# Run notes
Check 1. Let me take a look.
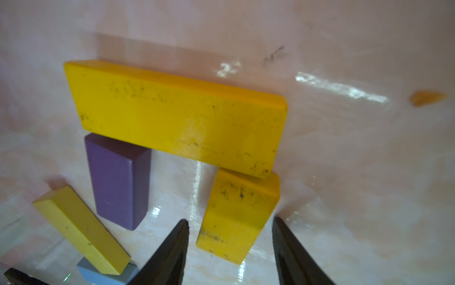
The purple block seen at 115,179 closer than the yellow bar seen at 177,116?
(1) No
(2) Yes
(1)

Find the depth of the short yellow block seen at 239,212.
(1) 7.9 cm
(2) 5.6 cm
(1)

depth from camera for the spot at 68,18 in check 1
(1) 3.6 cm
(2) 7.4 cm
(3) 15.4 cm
(2)

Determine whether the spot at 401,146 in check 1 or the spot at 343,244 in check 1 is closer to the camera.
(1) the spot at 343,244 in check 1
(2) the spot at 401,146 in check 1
(2)

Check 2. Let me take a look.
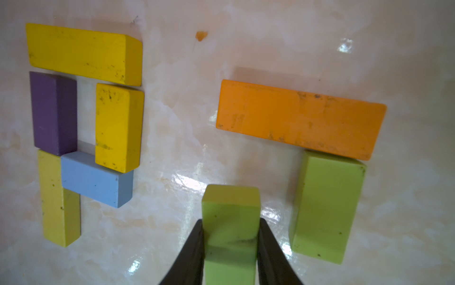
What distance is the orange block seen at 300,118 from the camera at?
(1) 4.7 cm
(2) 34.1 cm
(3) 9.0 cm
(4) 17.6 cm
(3)

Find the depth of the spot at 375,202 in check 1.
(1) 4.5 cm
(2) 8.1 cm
(2)

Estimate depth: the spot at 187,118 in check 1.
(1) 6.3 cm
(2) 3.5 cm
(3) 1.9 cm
(1)

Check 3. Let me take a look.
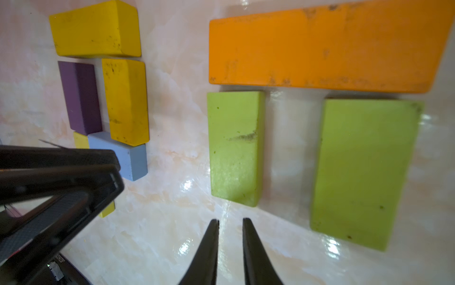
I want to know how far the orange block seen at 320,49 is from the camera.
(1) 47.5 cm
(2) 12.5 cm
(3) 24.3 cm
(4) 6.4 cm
(4)

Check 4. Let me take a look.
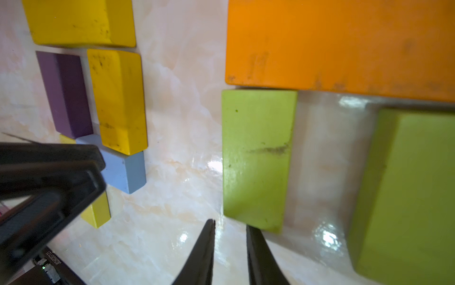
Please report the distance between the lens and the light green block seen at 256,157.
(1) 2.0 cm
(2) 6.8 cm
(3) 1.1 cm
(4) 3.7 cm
(2)

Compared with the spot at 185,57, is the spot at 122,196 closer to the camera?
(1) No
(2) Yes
(1)

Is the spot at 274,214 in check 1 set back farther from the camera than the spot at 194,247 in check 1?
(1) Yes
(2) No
(2)

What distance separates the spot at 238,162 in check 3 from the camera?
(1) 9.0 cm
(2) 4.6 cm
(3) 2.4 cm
(1)

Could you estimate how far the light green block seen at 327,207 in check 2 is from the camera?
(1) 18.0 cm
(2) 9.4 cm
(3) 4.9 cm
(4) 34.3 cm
(2)

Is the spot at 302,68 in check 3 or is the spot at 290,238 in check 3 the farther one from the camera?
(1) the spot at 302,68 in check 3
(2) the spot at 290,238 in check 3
(2)

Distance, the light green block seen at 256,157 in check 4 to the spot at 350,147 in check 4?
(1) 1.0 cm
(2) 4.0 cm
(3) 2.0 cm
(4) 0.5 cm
(2)

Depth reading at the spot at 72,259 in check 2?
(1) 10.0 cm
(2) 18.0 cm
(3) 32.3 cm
(2)

